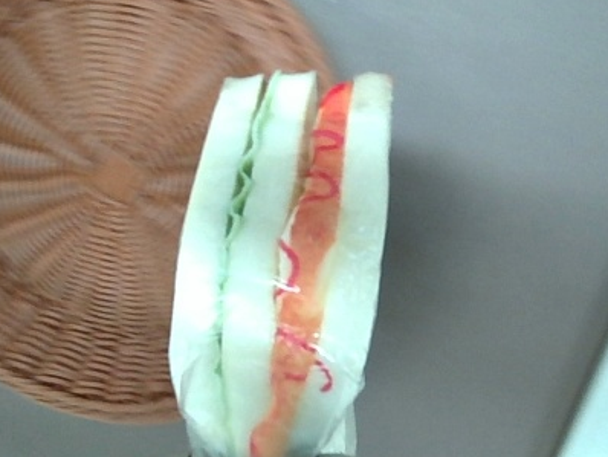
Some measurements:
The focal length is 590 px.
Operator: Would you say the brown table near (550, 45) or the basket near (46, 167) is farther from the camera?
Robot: basket
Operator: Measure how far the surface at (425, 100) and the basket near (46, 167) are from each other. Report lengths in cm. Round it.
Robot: 24
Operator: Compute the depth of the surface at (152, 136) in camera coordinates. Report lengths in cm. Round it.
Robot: 36
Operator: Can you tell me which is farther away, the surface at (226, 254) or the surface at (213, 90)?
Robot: surface at (213, 90)
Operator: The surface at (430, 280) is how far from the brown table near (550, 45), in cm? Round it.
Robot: 15
